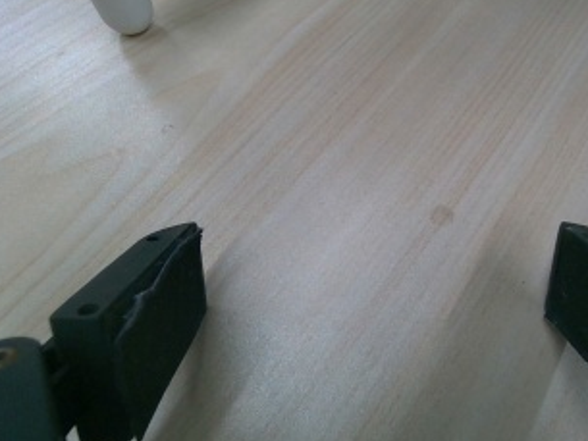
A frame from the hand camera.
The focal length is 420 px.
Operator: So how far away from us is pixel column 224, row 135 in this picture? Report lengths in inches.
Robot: 5.2 inches
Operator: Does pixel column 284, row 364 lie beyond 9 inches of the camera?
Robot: nope
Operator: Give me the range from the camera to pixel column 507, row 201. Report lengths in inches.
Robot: 4.4 inches
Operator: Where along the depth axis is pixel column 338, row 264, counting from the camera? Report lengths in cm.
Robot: 10.9 centimetres
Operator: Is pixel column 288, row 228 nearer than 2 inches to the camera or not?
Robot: nope
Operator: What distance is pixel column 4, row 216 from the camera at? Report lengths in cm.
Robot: 12.4 centimetres
